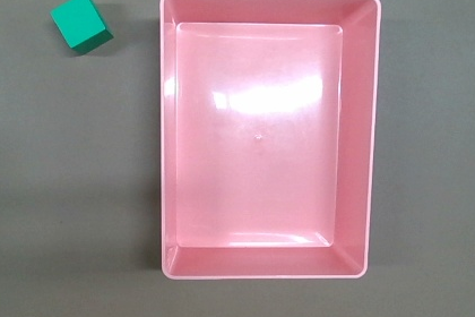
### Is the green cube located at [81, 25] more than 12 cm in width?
no

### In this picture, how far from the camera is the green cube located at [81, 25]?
509 mm

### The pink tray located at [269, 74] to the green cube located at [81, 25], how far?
238 mm

